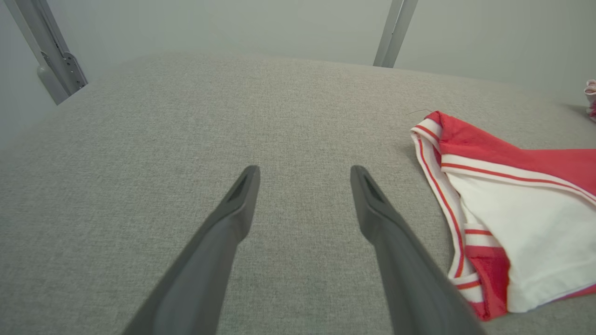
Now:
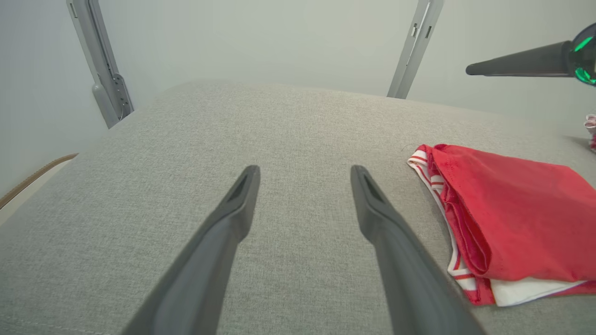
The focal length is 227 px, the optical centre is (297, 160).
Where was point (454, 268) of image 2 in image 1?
[456, 274]
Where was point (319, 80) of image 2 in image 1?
[297, 50]
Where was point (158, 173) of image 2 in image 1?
[83, 175]
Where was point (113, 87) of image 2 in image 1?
[65, 68]
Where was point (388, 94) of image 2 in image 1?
[374, 63]
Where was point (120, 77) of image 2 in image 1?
[71, 56]
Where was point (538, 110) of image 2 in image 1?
[528, 77]
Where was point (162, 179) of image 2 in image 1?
[87, 183]
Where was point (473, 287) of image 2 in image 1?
[480, 298]
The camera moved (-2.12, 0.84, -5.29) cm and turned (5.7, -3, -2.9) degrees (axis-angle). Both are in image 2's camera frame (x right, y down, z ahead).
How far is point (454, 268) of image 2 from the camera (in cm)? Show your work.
Same point in image 1: (456, 274)
Lens distortion: small
Without the rotation = (456, 274) rotated by (-5.7, 3, 2.9) degrees = (478, 319)
Parallax in y = 319 - 268 = 51 px
Pixels from centre = 319 - 160 = 159 px
Depth = (focal length * move down - pixels from centre * move ahead) / parallax = (227 * 0.84 - 159 * (-5.29)) / 51 = (190.68 - (-841.11)) / 51 = 1031.79 / 51 = 20.2 cm
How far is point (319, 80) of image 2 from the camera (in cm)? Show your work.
Same point in image 1: (297, 50)
Lens distortion: small
Without the rotation = (297, 50) rotated by (-5.7, 3, 2.9) degrees = (313, 77)
Parallax in x = 313 - 319 = -6 px, too small to triangulate
Depth ≈ 78.7 cm
